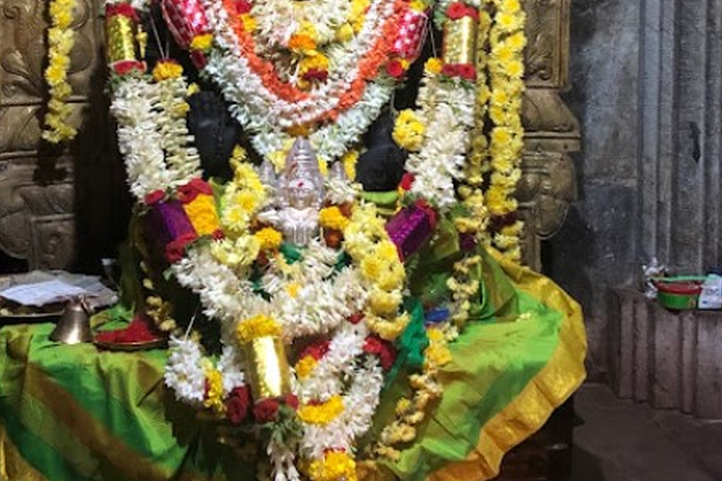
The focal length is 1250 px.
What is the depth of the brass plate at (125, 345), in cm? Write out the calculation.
Edge pixels: (94, 346), (163, 345)
Real span: about 23.3 cm
Apparent span = sqrt((163 - 94)^2 + (346 - 345)^2) = 69 px
Distance from the camera = focal length * real span / apparent span = 1250 * 23.3 / 69 = 422.1 cm
